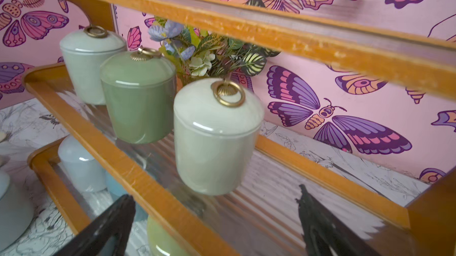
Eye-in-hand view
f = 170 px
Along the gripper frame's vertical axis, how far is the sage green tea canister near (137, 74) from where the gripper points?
Move the gripper 4.2 cm up.

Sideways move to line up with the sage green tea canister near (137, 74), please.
Probably 7.5 cm to the left.

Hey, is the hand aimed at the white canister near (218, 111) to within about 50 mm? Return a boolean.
True

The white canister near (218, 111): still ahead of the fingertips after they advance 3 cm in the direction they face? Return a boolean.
True

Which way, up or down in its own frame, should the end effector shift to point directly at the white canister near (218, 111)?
Move up.

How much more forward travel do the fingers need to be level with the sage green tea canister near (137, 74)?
Still 9.4 cm.

